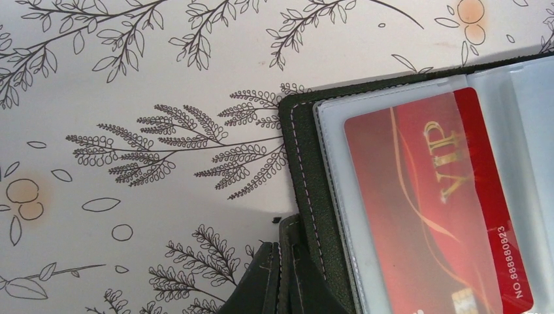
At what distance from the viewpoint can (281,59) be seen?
102 mm

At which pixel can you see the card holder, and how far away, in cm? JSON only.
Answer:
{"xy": [302, 163], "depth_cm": 9.8}

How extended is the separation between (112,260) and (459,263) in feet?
0.388

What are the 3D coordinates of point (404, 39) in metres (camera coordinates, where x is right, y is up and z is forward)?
(0.049, 0.046, 0.110)

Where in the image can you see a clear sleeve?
(340, 196)

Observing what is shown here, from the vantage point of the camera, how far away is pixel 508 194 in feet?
0.339

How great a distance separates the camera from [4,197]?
8.6cm

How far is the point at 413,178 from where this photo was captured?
0.321 ft

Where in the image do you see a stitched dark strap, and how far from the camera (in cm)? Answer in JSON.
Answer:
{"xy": [267, 281], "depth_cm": 6.7}

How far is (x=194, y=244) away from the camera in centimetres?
9.5

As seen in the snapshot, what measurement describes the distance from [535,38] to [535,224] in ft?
0.260

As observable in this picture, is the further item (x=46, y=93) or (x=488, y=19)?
(x=488, y=19)

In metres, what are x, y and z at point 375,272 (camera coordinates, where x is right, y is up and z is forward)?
(0.033, -0.039, 0.095)

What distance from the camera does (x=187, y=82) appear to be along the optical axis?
9.6 centimetres

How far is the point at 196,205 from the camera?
0.314ft

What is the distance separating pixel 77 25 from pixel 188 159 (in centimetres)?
5.6

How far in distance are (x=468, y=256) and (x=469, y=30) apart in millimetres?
90

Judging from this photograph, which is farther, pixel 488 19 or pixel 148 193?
pixel 488 19

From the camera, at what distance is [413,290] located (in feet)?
0.318

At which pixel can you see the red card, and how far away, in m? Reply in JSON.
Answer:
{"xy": [425, 209], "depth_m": 0.098}
